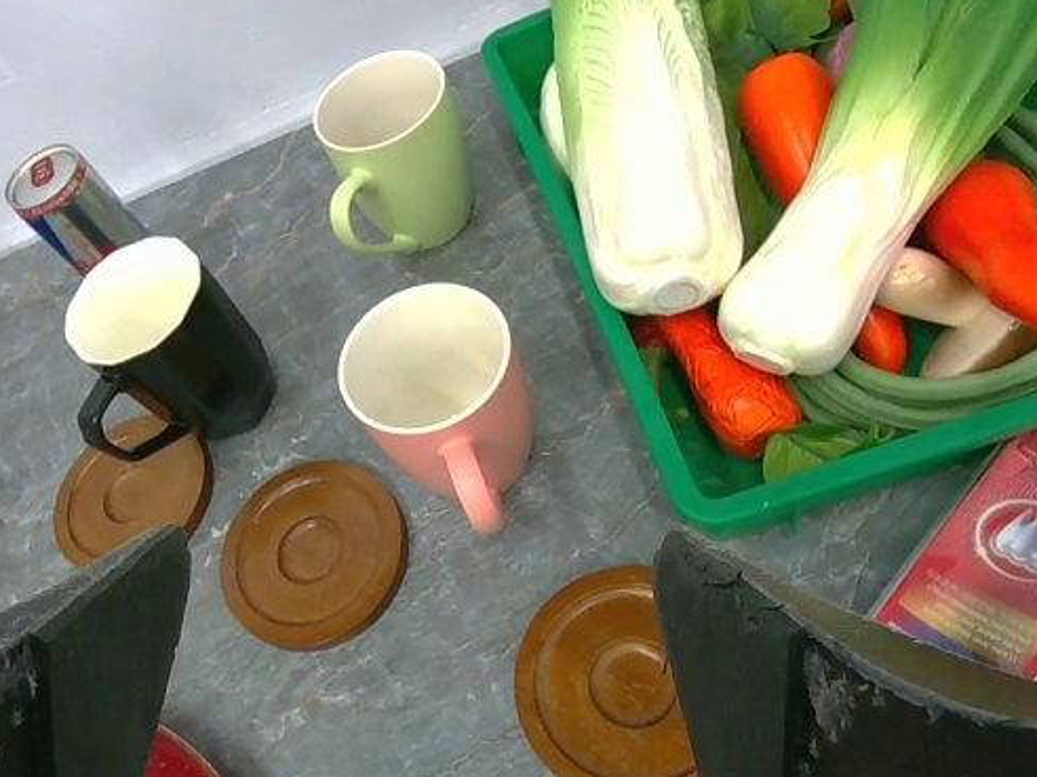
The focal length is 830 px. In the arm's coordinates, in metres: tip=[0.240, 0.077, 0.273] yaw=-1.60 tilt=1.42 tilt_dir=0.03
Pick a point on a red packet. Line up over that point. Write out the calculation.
Red packet: pixel (1012, 567)
Where the gripper would land: (607, 767)
Offset right in the picture ≈ 0.169 m
Offset up in the picture ≈ 0.059 m
Picture right, in the arm's axes = (cos(yaw), sin(yaw)) = (cos(-1.60), sin(-1.60)) = (-0.029, -1.000)
Picture up, in the arm's axes = (-sin(yaw), cos(yaw)) = (1.000, -0.029)
Move = offset right × picture right + offset up × picture up = 0.169 × (-0.029, -1.000) + 0.059 × (1.000, -0.029) = (0.054, -0.171) m
Goal = tip + move = (0.240, 0.077) + (0.054, -0.171) = (0.294, -0.094) m
Length of the move = √(0.054² + (-0.171)²) = 0.179 m
Lined up already (within 0.02 m)? 0.179 ≥ 0.02, so no
